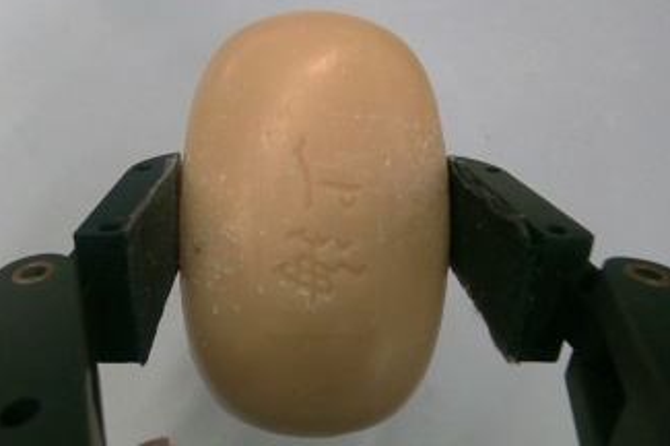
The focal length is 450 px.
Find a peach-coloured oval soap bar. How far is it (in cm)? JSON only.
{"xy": [316, 186], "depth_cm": 8.1}
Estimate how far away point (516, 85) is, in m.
0.20
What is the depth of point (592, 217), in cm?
19.1
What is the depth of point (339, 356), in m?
0.08
